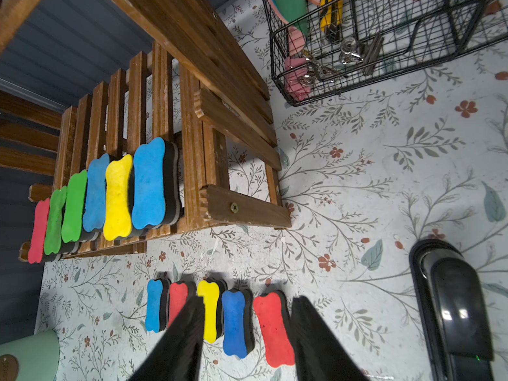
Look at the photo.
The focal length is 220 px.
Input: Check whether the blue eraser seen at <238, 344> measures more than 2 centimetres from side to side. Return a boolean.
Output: True
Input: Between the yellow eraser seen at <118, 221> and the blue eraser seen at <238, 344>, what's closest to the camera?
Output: The yellow eraser.
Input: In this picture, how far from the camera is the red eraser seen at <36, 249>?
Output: 26.0 centimetres.
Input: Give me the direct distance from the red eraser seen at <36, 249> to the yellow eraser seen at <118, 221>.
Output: 16.0 centimetres.
